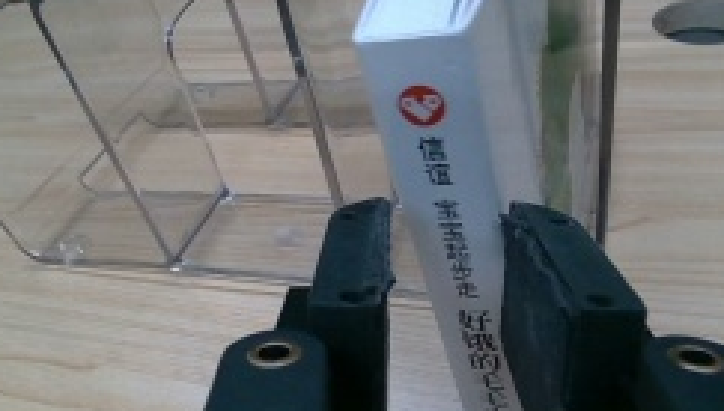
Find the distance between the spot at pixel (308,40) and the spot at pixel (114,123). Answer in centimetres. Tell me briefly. Between the spot at pixel (308,40) and the spot at pixel (114,123), the distance is 8.3 cm.
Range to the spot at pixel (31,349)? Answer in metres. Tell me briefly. Relative to the camera, the spot at pixel (31,349) sits at a depth of 0.250 m.
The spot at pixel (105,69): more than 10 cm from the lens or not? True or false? True.
